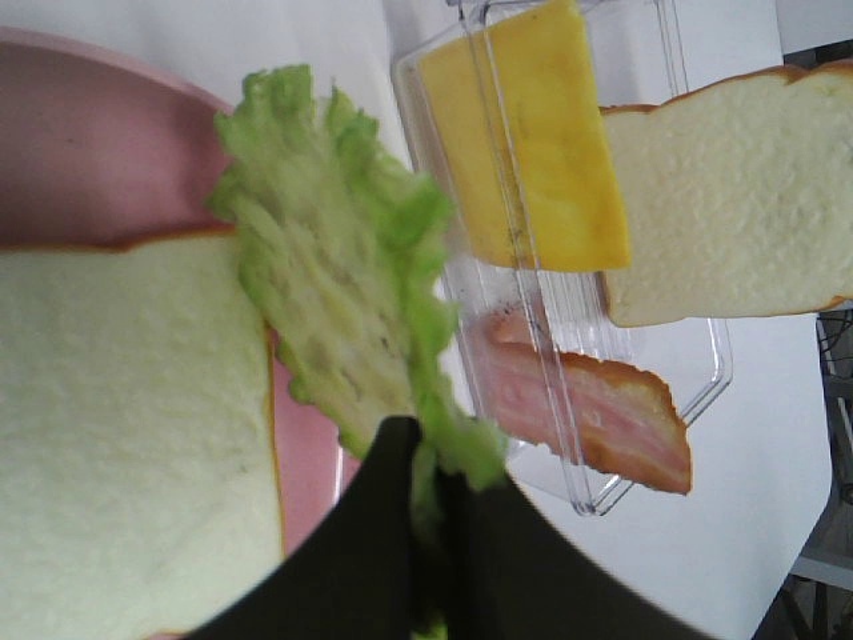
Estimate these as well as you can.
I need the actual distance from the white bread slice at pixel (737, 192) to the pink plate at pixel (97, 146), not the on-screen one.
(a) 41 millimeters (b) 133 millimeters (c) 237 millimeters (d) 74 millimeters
(c) 237 millimeters
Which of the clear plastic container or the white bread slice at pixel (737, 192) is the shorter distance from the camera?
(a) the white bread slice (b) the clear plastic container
(a) the white bread slice
